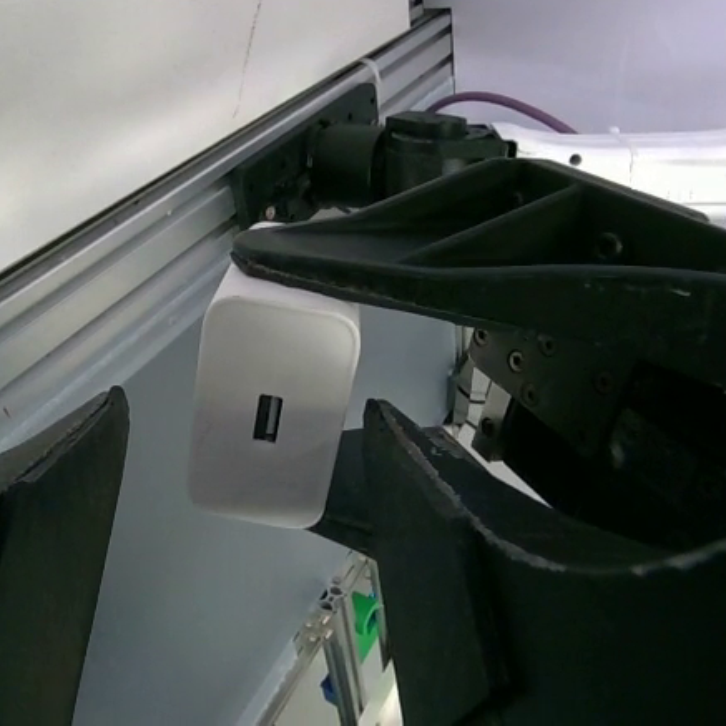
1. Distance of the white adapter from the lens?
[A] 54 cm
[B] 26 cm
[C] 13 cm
[C]
